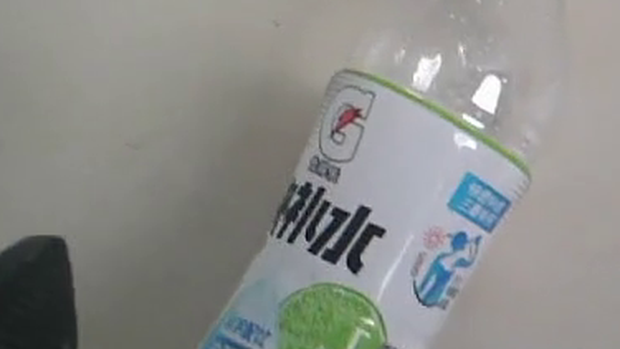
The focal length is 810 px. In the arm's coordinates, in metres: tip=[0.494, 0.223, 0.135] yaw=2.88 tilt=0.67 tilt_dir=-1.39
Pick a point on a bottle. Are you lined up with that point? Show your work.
Bottle: pixel (412, 169)
Going straight down, the gripper lands at: (520, 281)
Error right in the picture ≈ -0.021 m
Error up in the picture ≈ 0.031 m
Picture right, in the arm's axes = (cos(yaw), sin(yaw)) = (cos(2.88), sin(2.88)) = (-0.966, 0.259)
Picture up, in the arm's axes = (-sin(yaw), cos(yaw)) = (-0.259, -0.966)
Move = error right × picture right + error up × picture up = -0.021 × (-0.966, 0.259) + 0.031 × (-0.259, -0.966) = (0.012, -0.035) m
Target = tip + move = (0.494, 0.223) + (0.012, -0.035) = (0.506, 0.188) m
Length of the move = √(0.012² + (-0.035)²) = 0.037 m
Lined up (within 0.02 m)? 0.037 ≥ 0.02, so no
